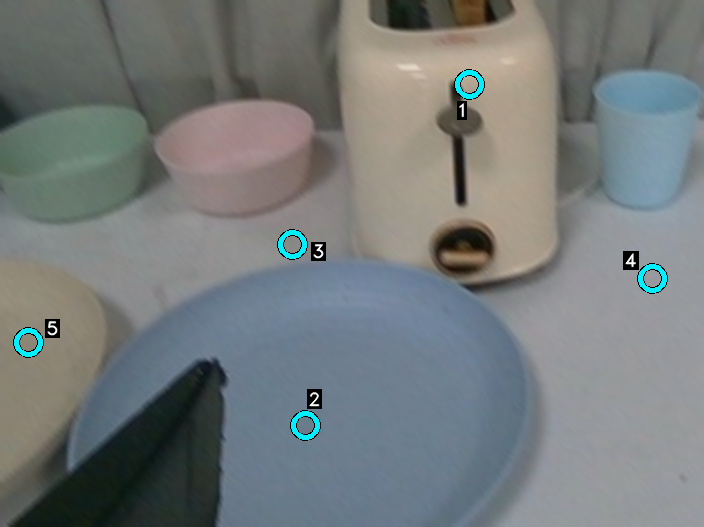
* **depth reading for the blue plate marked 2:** 45.4 centimetres.
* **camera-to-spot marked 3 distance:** 60.2 centimetres.
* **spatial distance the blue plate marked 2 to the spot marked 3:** 17.9 centimetres.
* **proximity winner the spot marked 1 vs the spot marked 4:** The spot marked 1.
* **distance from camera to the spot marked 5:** 53.2 centimetres.
